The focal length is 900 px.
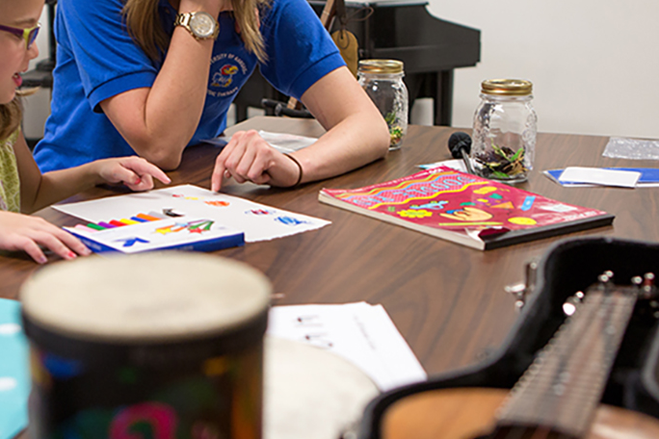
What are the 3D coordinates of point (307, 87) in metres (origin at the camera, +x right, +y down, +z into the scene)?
(-0.04, -0.25, 1.72)

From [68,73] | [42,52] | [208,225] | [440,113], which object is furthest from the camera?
[42,52]

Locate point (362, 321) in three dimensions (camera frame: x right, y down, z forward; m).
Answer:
(0.03, 0.09, 0.83)

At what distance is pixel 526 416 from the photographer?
447mm

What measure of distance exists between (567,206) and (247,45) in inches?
28.0

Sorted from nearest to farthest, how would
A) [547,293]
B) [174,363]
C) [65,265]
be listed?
1. [174,363]
2. [65,265]
3. [547,293]

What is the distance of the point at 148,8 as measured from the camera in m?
1.55

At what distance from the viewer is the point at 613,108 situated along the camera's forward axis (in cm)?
395

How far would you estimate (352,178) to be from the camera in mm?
1448

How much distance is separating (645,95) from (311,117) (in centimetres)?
236

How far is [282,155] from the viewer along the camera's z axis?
1346mm

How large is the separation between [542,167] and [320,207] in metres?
0.47

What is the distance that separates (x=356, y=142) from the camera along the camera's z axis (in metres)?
1.51

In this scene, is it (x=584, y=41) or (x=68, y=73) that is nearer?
(x=68, y=73)

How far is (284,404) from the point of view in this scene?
546 millimetres

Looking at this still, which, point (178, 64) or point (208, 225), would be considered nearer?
point (208, 225)

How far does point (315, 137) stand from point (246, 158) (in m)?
0.45

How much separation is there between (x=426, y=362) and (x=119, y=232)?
0.47 metres

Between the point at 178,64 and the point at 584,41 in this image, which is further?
the point at 584,41

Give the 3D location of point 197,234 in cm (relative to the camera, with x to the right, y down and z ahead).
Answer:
(-16, 2, 106)

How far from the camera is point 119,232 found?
106 cm

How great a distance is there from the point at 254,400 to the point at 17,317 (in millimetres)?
427

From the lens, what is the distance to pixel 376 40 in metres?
3.25
